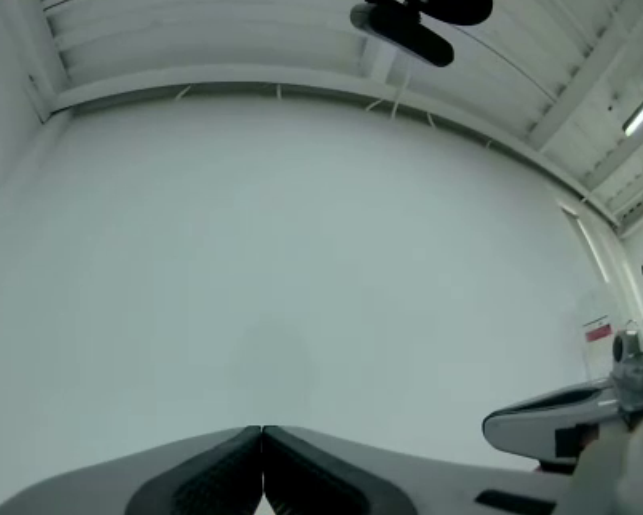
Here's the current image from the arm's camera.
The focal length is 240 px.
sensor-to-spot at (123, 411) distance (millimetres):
354
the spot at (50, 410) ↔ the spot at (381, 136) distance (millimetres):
1775
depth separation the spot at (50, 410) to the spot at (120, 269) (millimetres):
278
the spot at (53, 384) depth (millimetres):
305
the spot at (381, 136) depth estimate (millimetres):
1345
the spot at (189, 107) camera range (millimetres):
1109
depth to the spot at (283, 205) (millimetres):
859
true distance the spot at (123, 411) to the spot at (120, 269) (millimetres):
405
